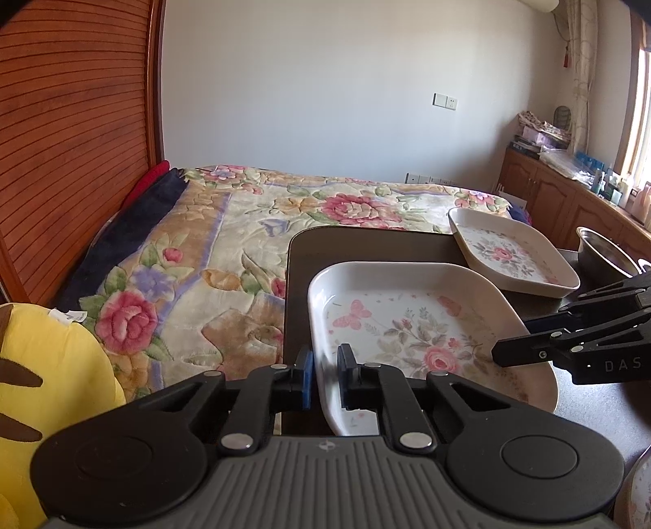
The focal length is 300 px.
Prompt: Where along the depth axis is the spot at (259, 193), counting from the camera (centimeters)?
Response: around 99.1 cm

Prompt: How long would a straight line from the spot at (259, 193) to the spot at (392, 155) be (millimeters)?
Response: around 1193 mm

